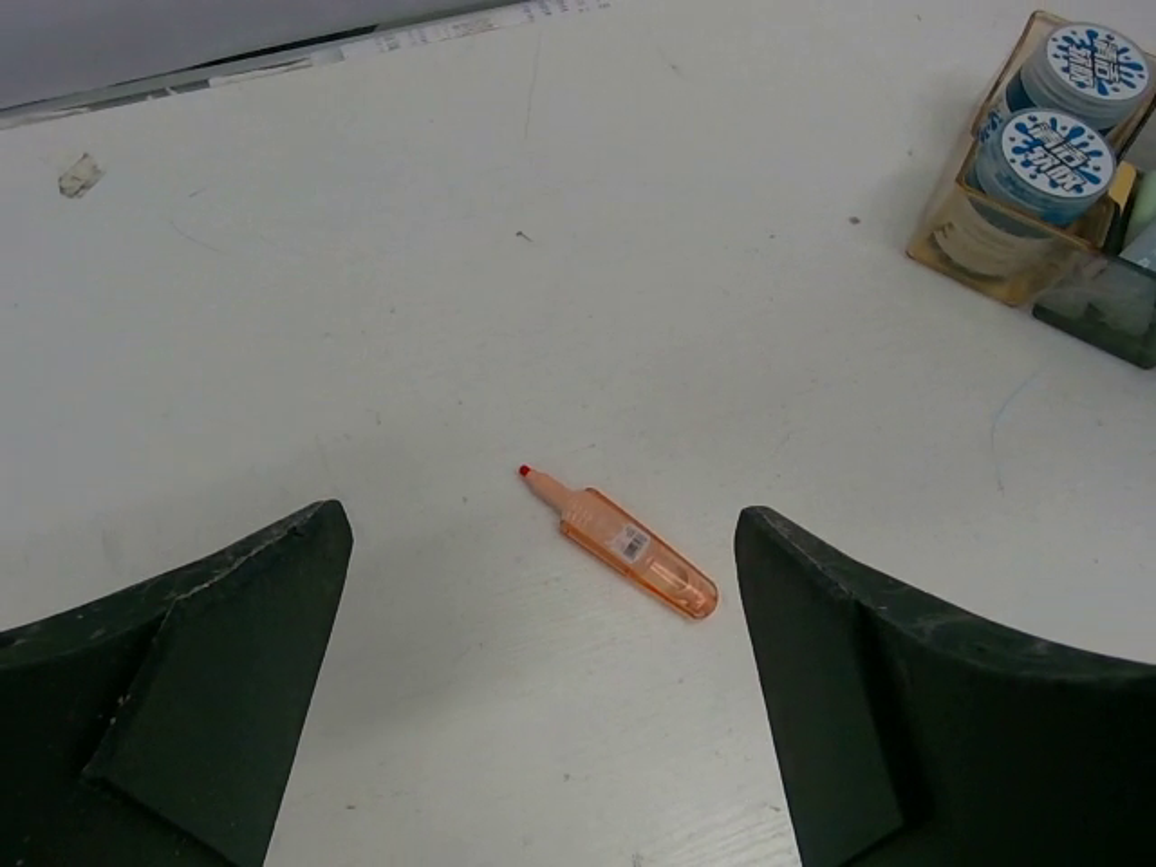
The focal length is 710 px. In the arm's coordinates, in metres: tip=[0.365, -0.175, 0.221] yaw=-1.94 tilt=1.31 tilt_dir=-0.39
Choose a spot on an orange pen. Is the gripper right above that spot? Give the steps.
Orange pen: pixel (596, 522)
Spot straight below the gripper: (521, 654)
Error right in the picture ≈ 0.034 m
Error up in the picture ≈ 0.061 m
Picture right, in the arm's axes = (cos(yaw), sin(yaw)) = (cos(-1.94), sin(-1.94)) = (-0.361, -0.933)
Picture up, in the arm's axes = (-sin(yaw), cos(yaw)) = (0.933, -0.361)
Move = error right × picture right + error up × picture up = 0.034 × (-0.361, -0.933) + 0.061 × (0.933, -0.361) = (0.045, -0.054) m
Goal = tip + move = (0.365, -0.175) + (0.045, -0.054) = (0.410, -0.229) m
Distance to move = √(0.045² + (-0.054)²) = 0.070 m
Lined up (within 0.02 m)? 0.070 ≥ 0.02, so no
